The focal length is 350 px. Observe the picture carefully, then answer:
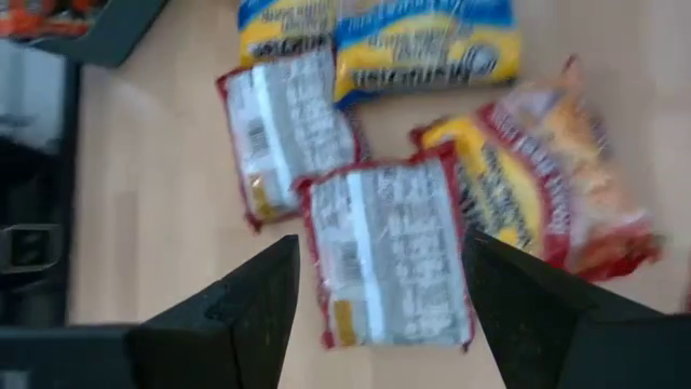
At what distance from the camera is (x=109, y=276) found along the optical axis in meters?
0.36

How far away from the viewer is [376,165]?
0.754 ft

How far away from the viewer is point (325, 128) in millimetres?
253

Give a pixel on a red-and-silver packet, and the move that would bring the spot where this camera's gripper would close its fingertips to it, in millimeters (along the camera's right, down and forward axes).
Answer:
(384, 254), offset (15, 20, 116)

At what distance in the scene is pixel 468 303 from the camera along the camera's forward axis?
0.21 m

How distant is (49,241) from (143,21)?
246 millimetres

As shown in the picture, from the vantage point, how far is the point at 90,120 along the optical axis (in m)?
0.39

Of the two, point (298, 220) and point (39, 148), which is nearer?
point (298, 220)

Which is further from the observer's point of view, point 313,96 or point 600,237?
point 313,96

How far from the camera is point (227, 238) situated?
312 millimetres

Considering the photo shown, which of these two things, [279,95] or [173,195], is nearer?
[279,95]

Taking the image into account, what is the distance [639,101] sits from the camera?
219 mm

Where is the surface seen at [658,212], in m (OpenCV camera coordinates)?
(0.191, 0.010, 0.211)

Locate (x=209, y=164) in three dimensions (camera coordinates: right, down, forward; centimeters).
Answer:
(-12.5, -2.8, 32.6)

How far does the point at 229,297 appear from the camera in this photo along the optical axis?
0.217ft

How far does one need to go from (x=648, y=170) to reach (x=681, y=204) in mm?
26

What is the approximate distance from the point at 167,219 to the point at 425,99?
0.856ft
